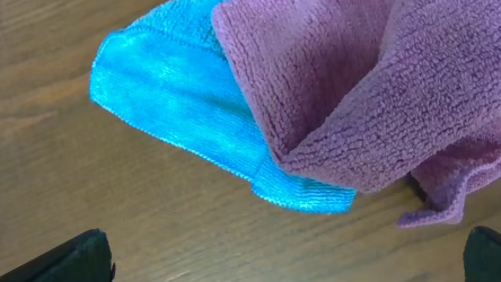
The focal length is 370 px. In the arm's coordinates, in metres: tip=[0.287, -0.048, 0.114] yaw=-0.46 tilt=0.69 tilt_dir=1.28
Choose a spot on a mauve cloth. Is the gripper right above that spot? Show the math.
Mauve cloth: at (422, 73)
Going straight down, the gripper lands at: (311, 235)
Gap right in the image ≈ 0.050 m
Gap up in the image ≈ 0.065 m
Image right, in the arm's axes = (cos(yaw), sin(yaw)) = (cos(-0.46), sin(-0.46)) = (0.896, -0.444)
Image up, in the arm's axes = (-sin(yaw), cos(yaw)) = (0.444, 0.896)
Move = gap right · image right + gap up · image up = 0.050 · (0.896, -0.444) + 0.065 · (0.444, 0.896) = (0.074, 0.036) m
New position = tip + move = (0.287, -0.048) + (0.074, 0.036) = (0.361, -0.012) m
Distance to move = √(0.074² + 0.036²) = 0.082 m
Lined up (within 0.02 m)? 0.082 ≥ 0.02, so no
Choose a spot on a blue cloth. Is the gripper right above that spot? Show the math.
Blue cloth: at (164, 85)
Going straight down, the gripper lands at: (311, 235)
Gap right in the image ≈ -0.095 m
Gap up in the image ≈ 0.095 m
Image right, in the arm's axes = (cos(yaw), sin(yaw)) = (cos(-0.46), sin(-0.46)) = (0.896, -0.444)
Image up, in the arm's axes = (-sin(yaw), cos(yaw)) = (0.444, 0.896)
Move = gap right · image right + gap up · image up = -0.095 · (0.896, -0.444) + 0.095 · (0.444, 0.896) = (-0.043, 0.127) m
New position = tip + move = (0.287, -0.048) + (-0.043, 0.127) = (0.244, 0.079) m
Distance to move = √((-0.043)² + 0.127²) = 0.134 m
Lined up (within 0.02 m)? 0.134 ≥ 0.02, so no
